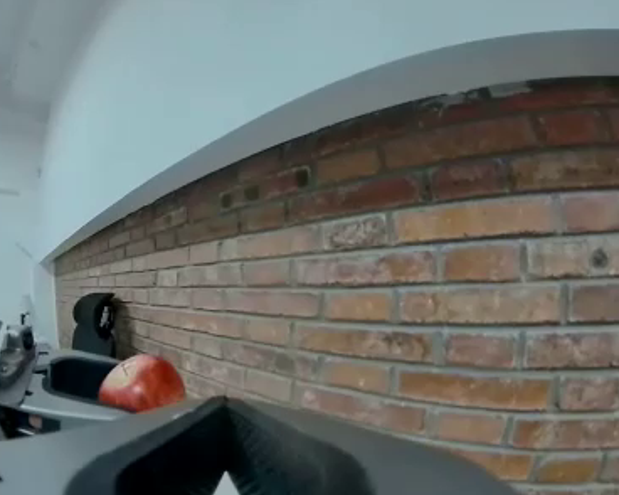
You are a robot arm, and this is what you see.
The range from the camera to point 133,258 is 0.740 metres.
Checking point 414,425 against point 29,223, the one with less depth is point 414,425.
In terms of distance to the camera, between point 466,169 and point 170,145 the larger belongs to point 170,145.
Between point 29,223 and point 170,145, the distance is 2.197 metres.
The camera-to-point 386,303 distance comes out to 0.388 metres.
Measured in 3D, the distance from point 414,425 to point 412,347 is 0.124 metres.
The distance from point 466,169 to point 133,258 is 0.924 metres.
